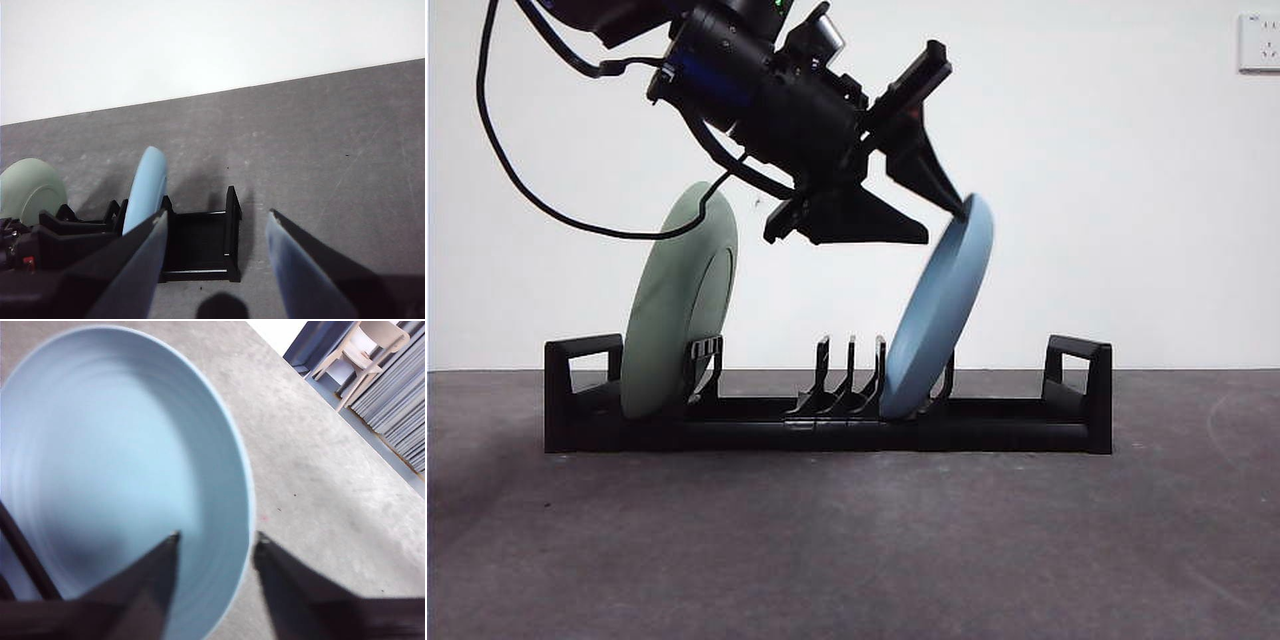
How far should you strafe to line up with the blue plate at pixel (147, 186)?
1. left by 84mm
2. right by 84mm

1.

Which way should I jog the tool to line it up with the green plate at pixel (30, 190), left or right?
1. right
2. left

2.

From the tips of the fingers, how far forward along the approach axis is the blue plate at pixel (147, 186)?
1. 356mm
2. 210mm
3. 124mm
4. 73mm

2.

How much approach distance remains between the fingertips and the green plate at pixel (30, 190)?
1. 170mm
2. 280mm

2.

